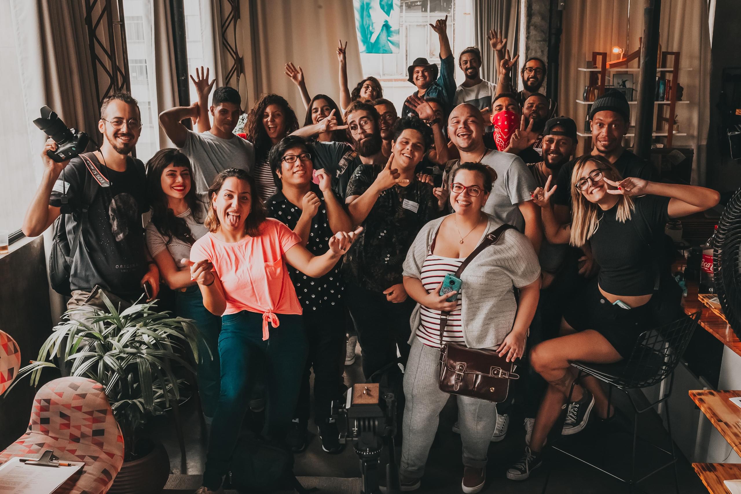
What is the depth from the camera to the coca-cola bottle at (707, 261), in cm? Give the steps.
Edge pixels: (710, 237), (709, 293)
True size parallel to the image plane ~ 28.3 cm
Size in pixels = sqrt((710 - 709)**2 + (293 - 237)**2) = 56 px
Focal length ~ 600 px
Distance = focal length * true size / size in pixels = 600 * 28.3 / 56 = 303.2 cm
